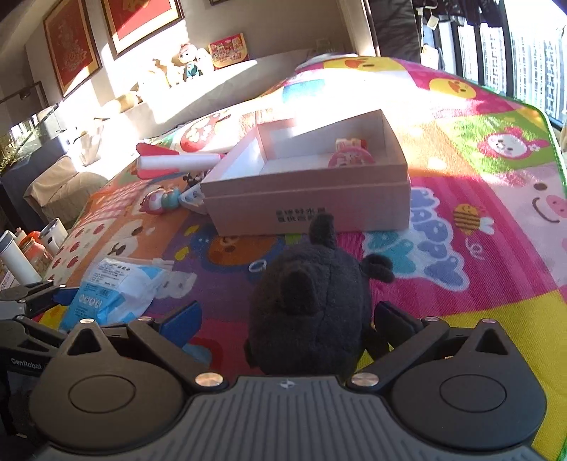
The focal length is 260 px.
Question: Which object lies further away from the lens, the packet at (113,291) or the black plush toy at (312,312)? Answer in JSON.
Answer: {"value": "packet"}

Question: How far apart are the point at (232,237) and the black plush toy at (312,312) in real space, point to point? Measure in meters. A rough figure will do. Answer in JSON.
Answer: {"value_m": 0.21}

Question: Tell me if the point at (232,237) is beyond 0.7 metres from the camera. Answer in JSON.
Answer: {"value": false}

Question: Give me the depth of the point at (429,33). Measure in meters. A rough figure will do. Answer in JSON.
Answer: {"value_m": 2.41}

Question: In this picture, how far from the camera is the point at (208,354)? Measure in meters. A rough figure will do. Answer in JSON.
Answer: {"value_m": 0.18}

Question: How far do you reckon the packet at (113,291) is from the point at (208,354)? Measure in meters. A rough figure will do. Answer in JSON.
Answer: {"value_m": 0.11}

